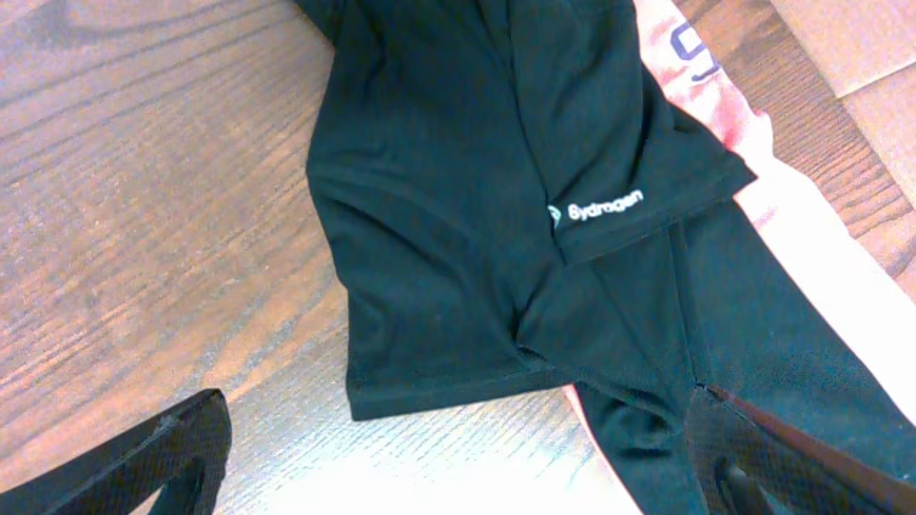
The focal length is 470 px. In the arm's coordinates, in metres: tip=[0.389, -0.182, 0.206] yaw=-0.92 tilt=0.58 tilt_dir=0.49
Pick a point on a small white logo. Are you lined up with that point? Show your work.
Small white logo: at (580, 213)
Spot straight below the gripper: (422, 355)
Gap right in the image ≈ 0.101 m
Gap up in the image ≈ 0.091 m
Image right, in the arm's axes = (cos(yaw), sin(yaw)) = (cos(-0.92), sin(-0.92)) = (0.606, -0.796)
Image up, in the arm's axes = (-sin(yaw), cos(yaw)) = (0.796, 0.606)
Move = gap right · image right + gap up · image up = 0.101 · (0.606, -0.796) + 0.091 · (0.796, 0.606) = (0.134, -0.025) m
New position = tip + move = (0.389, -0.182) + (0.134, -0.025) = (0.523, -0.207) m
Length of the move = √(0.134² + (-0.025)²) = 0.136 m
Lined up (within 0.02 m)? 0.136 ≥ 0.02, so no
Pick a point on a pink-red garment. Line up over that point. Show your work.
Pink-red garment: at (863, 305)
Spot straight below the gripper: (422, 355)
Gap right in the image ≈ 0.319 m
Gap up in the image ≈ 0.034 m
Image right, in the arm's axes = (cos(yaw), sin(yaw)) = (cos(-0.92), sin(-0.92)) = (0.606, -0.796)
Image up, in the arm's axes = (-sin(yaw), cos(yaw)) = (0.796, 0.606)
Move = gap right · image right + gap up · image up = 0.319 · (0.606, -0.796) + 0.034 · (0.796, 0.606) = (0.220, -0.233) m
New position = tip + move = (0.389, -0.182) + (0.220, -0.233) = (0.609, -0.415) m
Length of the move = √(0.220² + (-0.233)²) = 0.320 m
Already lined up (within 0.02 m)? 0.320 ≥ 0.02, so no
